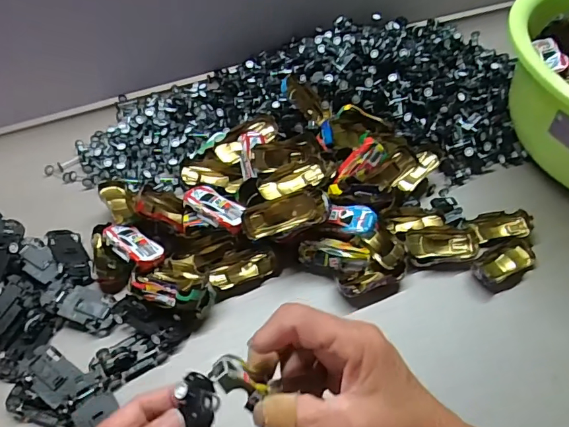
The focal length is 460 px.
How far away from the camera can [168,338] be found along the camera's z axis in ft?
1.226

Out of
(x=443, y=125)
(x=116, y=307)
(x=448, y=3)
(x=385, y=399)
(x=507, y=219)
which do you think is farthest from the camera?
(x=448, y=3)

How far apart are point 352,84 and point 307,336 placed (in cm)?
33.7

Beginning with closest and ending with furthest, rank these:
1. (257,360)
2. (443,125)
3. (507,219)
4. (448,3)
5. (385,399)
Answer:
(385,399)
(257,360)
(507,219)
(443,125)
(448,3)

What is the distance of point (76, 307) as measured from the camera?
38.4cm

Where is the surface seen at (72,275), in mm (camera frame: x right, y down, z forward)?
(-188, 55, 407)

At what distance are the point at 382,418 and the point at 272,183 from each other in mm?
245

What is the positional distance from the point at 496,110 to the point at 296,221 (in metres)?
0.307

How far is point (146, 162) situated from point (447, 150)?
333 millimetres

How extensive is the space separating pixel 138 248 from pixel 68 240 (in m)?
0.084

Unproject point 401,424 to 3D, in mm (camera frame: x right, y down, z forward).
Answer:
(59, 106, 231)

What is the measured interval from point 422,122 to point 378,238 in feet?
0.537

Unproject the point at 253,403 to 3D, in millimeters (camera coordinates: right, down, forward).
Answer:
(-16, 101, 244)

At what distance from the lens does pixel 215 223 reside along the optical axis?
40.4cm

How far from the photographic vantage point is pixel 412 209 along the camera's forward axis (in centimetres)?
46.0

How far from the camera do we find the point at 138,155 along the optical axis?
50.6 cm

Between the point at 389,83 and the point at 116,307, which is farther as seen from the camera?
the point at 389,83

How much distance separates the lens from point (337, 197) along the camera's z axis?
42.1 centimetres

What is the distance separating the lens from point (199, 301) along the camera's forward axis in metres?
0.374

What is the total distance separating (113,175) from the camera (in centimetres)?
49.2

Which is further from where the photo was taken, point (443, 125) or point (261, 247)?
point (443, 125)

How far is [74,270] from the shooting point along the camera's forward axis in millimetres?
408

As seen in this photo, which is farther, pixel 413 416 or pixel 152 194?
pixel 152 194
